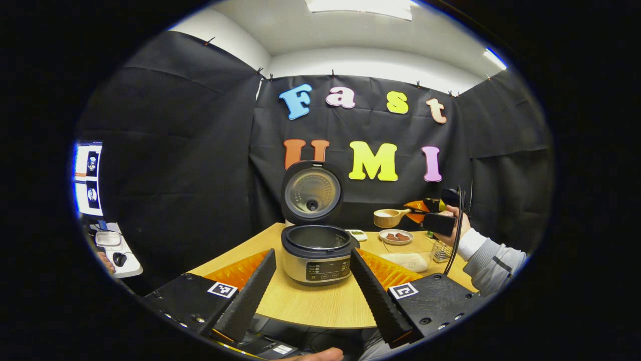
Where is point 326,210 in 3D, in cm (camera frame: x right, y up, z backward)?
(2.1, -11.2, -55.2)

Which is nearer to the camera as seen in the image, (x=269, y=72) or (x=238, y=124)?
(x=238, y=124)

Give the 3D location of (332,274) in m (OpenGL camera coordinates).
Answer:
(0.033, -0.275, -0.356)

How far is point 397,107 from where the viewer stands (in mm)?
1021

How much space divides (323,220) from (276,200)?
0.60m

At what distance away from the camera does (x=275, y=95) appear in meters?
1.09

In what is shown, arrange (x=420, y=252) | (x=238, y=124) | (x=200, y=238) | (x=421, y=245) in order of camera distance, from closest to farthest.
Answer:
(x=420, y=252), (x=421, y=245), (x=200, y=238), (x=238, y=124)

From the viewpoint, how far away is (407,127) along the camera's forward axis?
3.336 ft

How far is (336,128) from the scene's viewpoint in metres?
1.07

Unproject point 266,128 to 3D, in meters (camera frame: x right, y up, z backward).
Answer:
(-0.397, 0.454, -1.072)

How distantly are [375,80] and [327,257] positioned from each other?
143.2 centimetres

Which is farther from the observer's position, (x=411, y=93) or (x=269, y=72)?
(x=269, y=72)

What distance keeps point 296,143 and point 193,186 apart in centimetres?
74.4

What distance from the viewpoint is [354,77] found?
1.04 meters

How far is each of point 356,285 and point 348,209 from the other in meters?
0.69

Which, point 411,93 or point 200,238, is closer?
point 200,238

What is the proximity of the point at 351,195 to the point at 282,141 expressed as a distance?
653mm

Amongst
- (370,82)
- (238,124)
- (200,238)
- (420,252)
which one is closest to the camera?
(420,252)

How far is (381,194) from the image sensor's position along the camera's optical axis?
1023 millimetres

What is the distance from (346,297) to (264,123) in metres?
1.24

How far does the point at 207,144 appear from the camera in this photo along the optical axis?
73.7 centimetres

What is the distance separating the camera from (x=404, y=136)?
3.351 ft

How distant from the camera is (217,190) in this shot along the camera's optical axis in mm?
821
